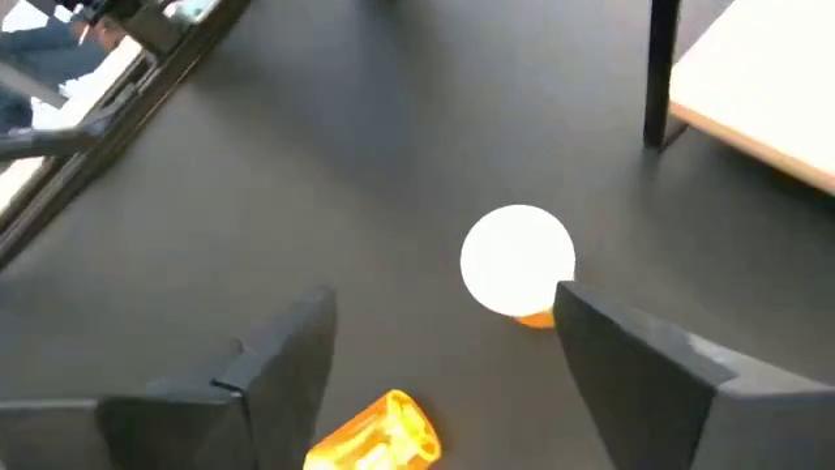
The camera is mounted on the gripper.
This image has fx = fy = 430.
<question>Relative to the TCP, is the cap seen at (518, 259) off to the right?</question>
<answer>yes</answer>
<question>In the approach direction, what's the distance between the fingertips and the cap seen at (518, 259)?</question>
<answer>I'd say 2.4 in.</answer>
